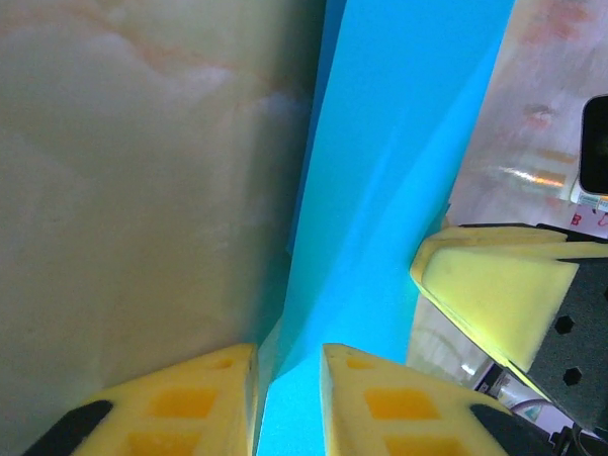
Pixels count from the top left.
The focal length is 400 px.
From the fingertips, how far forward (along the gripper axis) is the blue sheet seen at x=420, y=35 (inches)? 1.5 inches.
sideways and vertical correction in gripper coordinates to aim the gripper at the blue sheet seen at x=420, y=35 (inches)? Right 1.3 inches, up 2.5 inches.
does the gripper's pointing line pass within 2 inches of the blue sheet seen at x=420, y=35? No.
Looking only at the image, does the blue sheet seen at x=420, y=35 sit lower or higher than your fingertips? Higher.
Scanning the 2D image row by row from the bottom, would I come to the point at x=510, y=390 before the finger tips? Yes.
